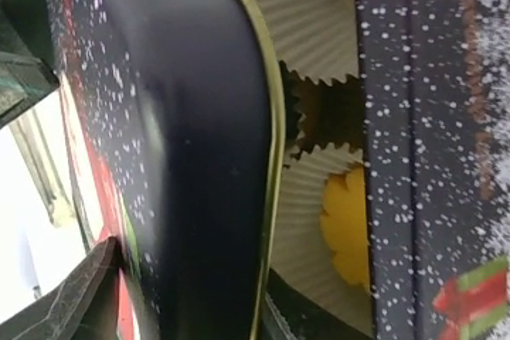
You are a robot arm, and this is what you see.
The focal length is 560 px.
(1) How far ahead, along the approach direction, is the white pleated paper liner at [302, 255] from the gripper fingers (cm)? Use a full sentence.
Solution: The forward distance from the fingertips along the tool axis to the white pleated paper liner at [302, 255] is 2.9 cm.
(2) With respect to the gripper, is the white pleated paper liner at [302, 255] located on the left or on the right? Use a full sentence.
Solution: With the gripper as reference, the white pleated paper liner at [302, 255] sits to the right.
